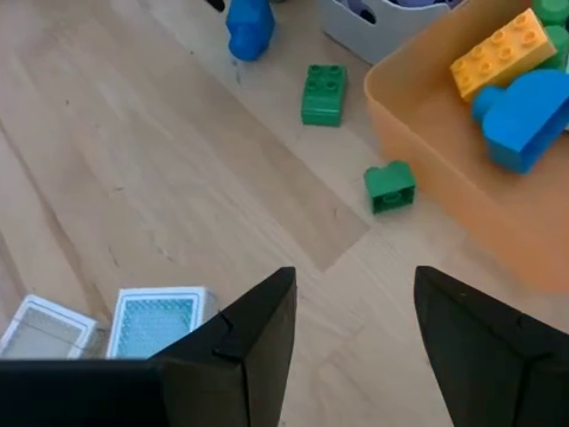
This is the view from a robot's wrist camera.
> the dark green block at (390, 182) how wide
Reply in plain English.
Around 0.031 m across.
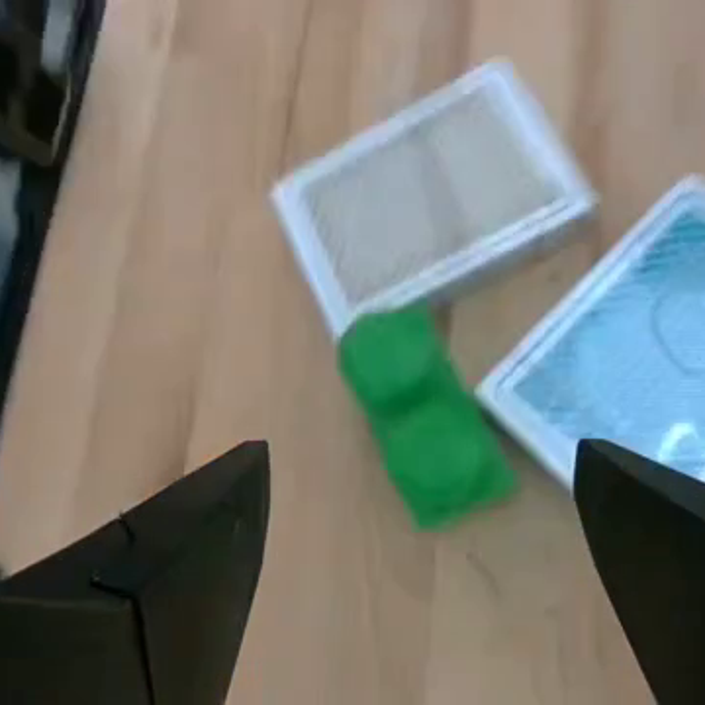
> the green block how wide
Reply in plain English.
Around 0.029 m across.
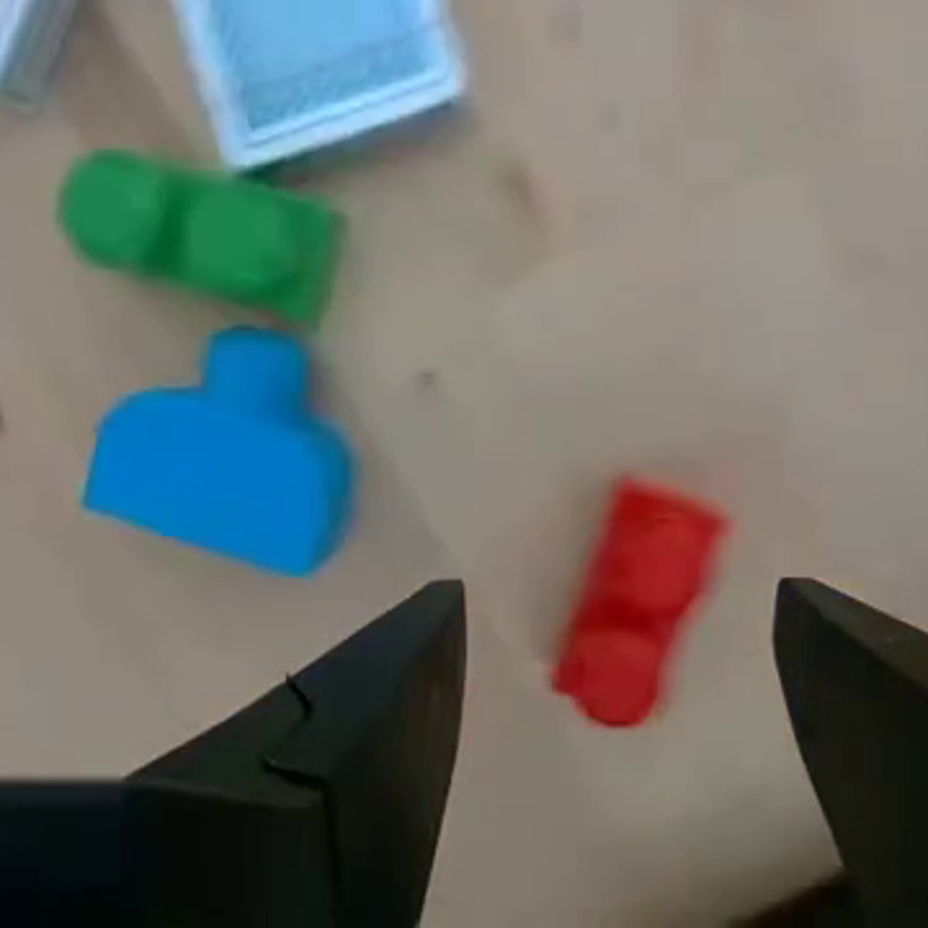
> the red block at (663, 532) how wide
Reply in plain English.
Around 0.028 m across.
